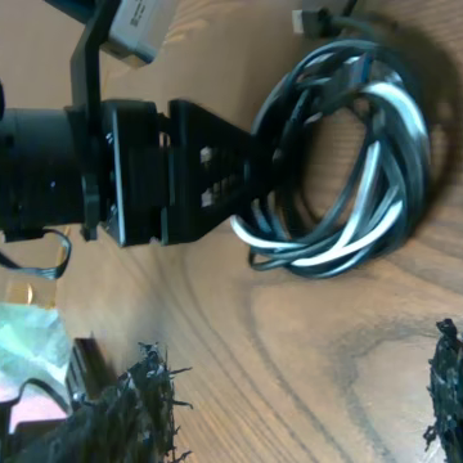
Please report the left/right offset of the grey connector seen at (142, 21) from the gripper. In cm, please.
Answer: left: 6.8 cm
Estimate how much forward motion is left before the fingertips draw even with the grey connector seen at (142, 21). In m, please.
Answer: 0.140 m
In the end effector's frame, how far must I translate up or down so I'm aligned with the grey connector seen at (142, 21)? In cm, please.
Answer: up: 7.9 cm
